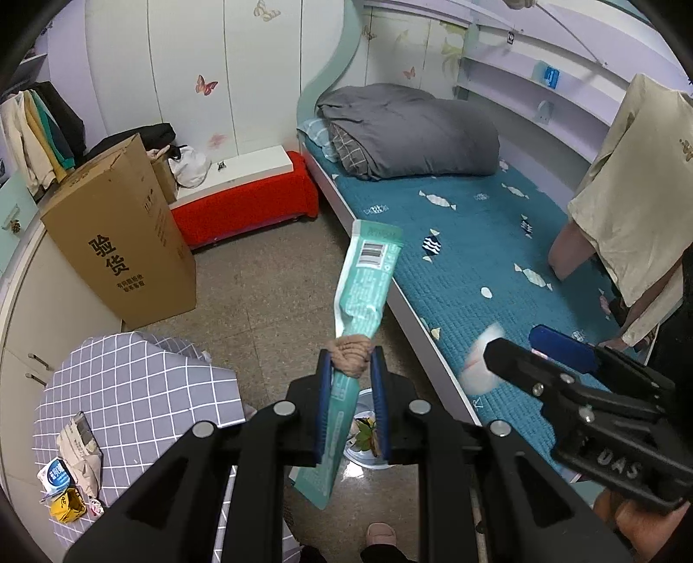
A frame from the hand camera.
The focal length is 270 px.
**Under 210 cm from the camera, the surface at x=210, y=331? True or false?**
True.

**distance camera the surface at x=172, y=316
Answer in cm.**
112.6 cm.

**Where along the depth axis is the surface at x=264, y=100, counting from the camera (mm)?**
1129 mm.

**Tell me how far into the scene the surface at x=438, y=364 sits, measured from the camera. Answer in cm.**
66.8 cm.

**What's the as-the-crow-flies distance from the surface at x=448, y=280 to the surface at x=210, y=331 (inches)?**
40.0 in.

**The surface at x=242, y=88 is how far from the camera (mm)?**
1023 mm.

